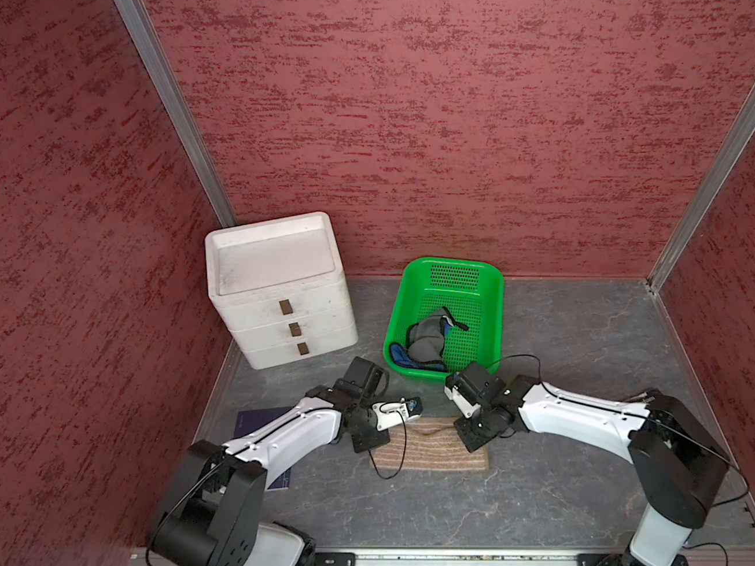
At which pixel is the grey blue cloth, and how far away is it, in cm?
(426, 339), 100.7 cm
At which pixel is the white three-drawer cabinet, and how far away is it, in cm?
(280, 284), 88.0 cm
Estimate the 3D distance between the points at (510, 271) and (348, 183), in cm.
53.4
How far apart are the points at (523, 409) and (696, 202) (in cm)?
78.6
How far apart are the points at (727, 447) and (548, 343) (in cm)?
46.4
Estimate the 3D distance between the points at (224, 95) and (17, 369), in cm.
62.7
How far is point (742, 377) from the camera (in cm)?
92.4
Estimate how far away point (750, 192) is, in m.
0.910
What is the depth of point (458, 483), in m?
0.866
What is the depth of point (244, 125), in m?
0.916
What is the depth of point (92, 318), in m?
0.678
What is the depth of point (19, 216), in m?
0.559
